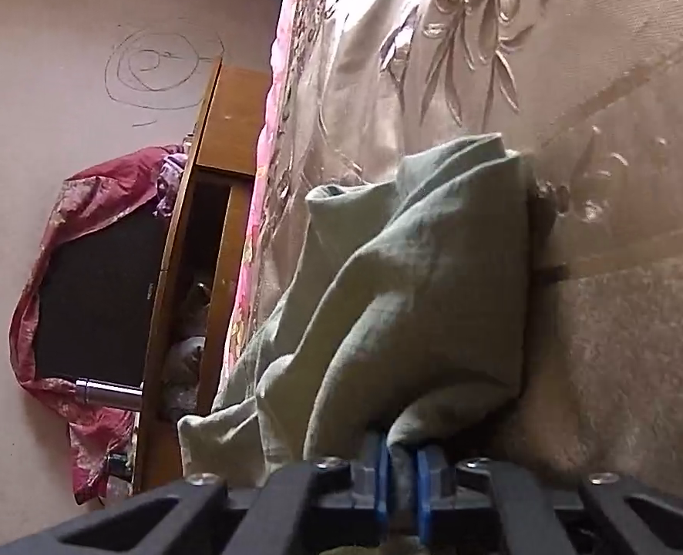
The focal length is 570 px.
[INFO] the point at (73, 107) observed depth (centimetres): 190.6
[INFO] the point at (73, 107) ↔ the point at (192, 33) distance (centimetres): 59.5
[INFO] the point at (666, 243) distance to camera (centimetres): 8.2
